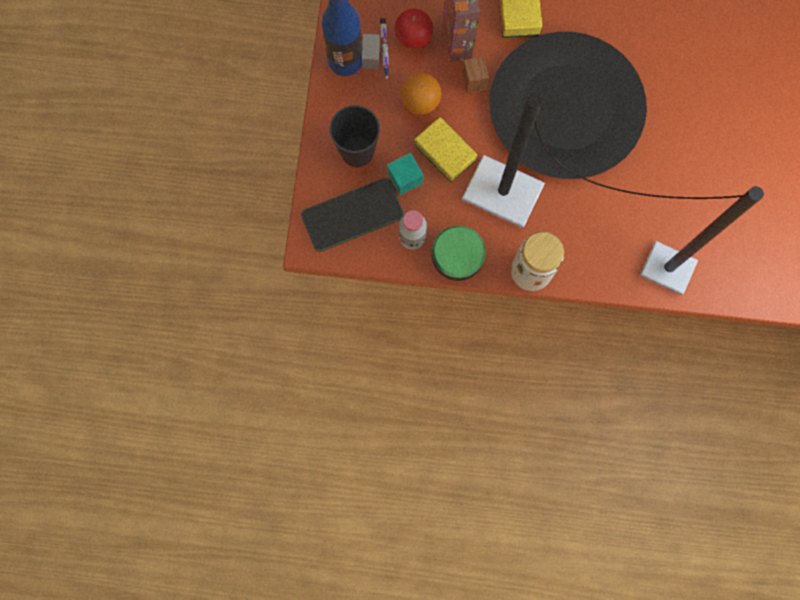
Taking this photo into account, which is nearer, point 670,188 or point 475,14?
point 475,14

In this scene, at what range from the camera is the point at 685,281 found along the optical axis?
5.073 feet

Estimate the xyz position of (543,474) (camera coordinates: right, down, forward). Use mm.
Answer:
(315, 383, 2120)

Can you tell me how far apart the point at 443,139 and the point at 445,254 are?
0.644 feet

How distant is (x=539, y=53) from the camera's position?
1.63m

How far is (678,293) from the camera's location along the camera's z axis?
155.1cm

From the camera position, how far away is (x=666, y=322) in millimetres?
2190

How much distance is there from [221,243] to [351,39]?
835 millimetres

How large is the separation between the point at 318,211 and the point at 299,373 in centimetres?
67.1

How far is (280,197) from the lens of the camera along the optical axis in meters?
2.25

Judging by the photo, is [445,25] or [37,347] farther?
[37,347]

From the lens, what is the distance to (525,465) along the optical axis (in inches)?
83.62

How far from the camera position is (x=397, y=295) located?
220.0 cm

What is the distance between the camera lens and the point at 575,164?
1589 millimetres

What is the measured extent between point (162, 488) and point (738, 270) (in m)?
1.28

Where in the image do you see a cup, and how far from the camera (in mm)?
[355,134], 1598 mm

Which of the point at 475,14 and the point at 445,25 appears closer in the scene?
the point at 475,14

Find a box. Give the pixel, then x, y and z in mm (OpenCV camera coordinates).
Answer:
[460, 27], at (95, -428, 1520)

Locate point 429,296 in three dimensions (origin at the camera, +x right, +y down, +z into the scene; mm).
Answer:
(67, -8, 2200)
